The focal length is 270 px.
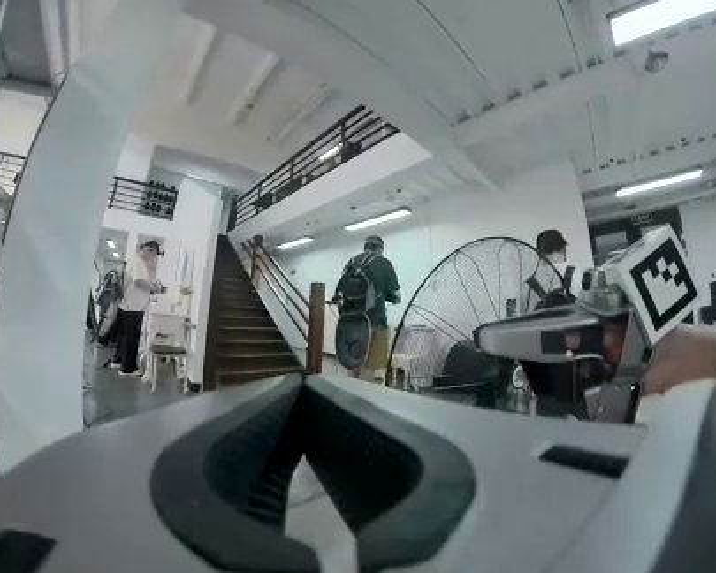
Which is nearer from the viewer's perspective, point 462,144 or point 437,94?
point 437,94

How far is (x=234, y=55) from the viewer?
14.360 feet

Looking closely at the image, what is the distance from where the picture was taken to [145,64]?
505 mm

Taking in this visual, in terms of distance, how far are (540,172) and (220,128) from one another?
865.3 centimetres

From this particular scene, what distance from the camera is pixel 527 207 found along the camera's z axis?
3071 mm

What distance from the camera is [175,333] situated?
260.5 centimetres

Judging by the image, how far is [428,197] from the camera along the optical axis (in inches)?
161.71

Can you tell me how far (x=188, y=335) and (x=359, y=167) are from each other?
2989 millimetres

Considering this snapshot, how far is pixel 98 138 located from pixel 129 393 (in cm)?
249.5

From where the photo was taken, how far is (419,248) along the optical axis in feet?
13.767

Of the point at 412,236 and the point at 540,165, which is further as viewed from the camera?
the point at 412,236

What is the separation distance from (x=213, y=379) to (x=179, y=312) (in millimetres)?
968

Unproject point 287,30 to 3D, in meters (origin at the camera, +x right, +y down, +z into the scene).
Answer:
(-0.319, -1.377, 0.994)

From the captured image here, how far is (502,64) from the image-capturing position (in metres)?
1.524

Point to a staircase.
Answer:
(243,331)

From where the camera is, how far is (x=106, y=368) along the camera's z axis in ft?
7.919

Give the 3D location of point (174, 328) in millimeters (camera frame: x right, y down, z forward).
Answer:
(-2066, 550, 2588)

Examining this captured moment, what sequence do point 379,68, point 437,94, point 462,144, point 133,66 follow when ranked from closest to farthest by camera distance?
point 133,66
point 379,68
point 437,94
point 462,144
